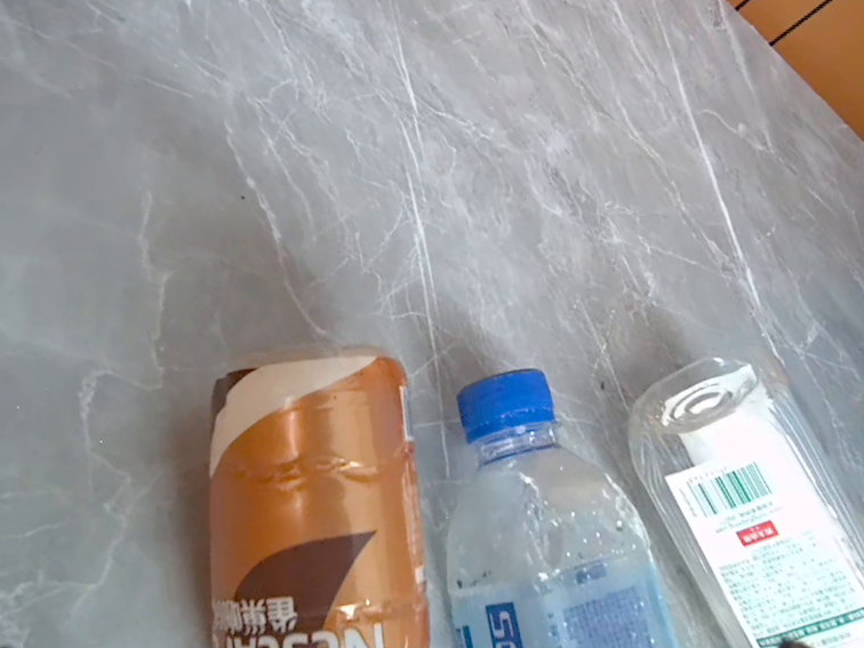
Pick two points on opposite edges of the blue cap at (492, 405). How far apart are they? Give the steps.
True size ≈ 3.1 cm
Edges: (459, 414), (550, 391)
Size in the image = √((550 − 459)² + (414 − 391)²) = 94 px
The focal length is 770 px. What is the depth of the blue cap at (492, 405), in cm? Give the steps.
Depth = focal length × true size / size in the image = 770 × 3.1 / 94 = 25.4 cm
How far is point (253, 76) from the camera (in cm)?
30.7
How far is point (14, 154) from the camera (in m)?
0.248
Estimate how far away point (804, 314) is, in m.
0.429
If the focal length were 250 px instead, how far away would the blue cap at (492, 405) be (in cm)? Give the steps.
Depth = focal length × true size / size in the image = 250 × 3.1 / 94 = 8.2 cm
